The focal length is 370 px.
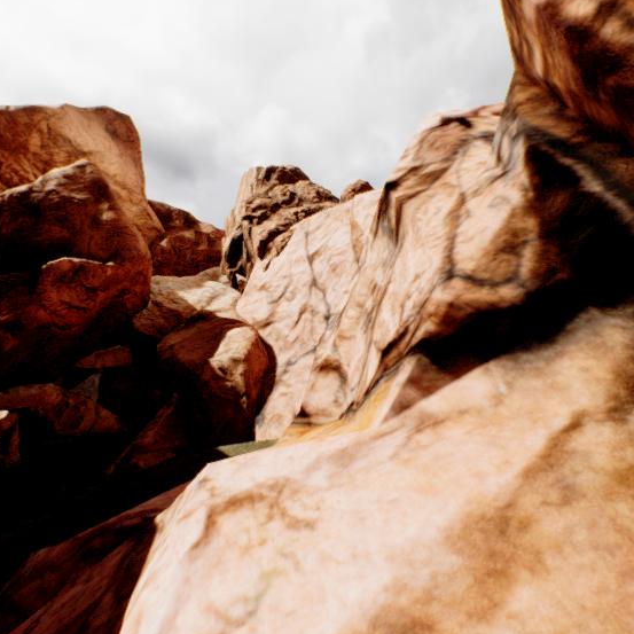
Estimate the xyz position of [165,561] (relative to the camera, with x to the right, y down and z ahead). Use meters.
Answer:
(-1.83, 2.93, 4.44)

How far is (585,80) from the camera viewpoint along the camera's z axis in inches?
166

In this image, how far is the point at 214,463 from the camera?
18.0 feet

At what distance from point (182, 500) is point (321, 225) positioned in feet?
68.7

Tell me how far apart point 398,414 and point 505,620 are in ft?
7.57

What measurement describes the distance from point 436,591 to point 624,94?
4915mm

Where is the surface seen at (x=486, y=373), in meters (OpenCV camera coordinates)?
(2.12, 0.69, 4.70)

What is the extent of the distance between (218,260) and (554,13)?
128 ft

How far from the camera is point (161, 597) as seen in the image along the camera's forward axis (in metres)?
4.01

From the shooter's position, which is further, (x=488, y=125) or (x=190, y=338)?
(x=190, y=338)

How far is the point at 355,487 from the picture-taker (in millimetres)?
4204

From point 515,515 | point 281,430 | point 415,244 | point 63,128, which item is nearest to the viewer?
point 515,515

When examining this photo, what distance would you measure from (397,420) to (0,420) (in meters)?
54.4

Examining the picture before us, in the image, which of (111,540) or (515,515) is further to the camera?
(111,540)

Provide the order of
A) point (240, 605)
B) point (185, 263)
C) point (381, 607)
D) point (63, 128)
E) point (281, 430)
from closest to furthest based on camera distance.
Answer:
point (381, 607), point (240, 605), point (281, 430), point (63, 128), point (185, 263)

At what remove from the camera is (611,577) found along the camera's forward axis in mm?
2900

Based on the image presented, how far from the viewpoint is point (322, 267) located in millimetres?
21654

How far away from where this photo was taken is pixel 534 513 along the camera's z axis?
3258 mm

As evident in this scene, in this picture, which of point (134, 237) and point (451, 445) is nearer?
point (451, 445)

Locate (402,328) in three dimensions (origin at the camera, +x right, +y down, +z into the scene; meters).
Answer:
(1.33, 0.17, 5.77)

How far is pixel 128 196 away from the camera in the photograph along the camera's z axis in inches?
1404

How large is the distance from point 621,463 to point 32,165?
40796 mm

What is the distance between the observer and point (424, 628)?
9.37 feet
